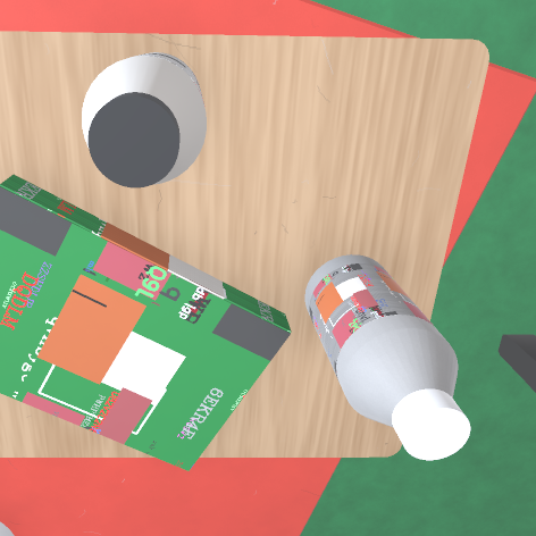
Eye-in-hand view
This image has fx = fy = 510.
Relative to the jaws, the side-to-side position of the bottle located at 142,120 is 1.1 inches to the left.
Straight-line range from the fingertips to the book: 9.3 inches.
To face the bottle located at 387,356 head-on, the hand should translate 3.3 inches to the right and 3.3 inches down.
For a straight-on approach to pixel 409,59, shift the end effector 4.4 inches to the right and 1.9 inches up.
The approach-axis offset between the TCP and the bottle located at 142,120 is 3.2 inches.
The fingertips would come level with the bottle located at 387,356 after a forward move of 4.7 inches.
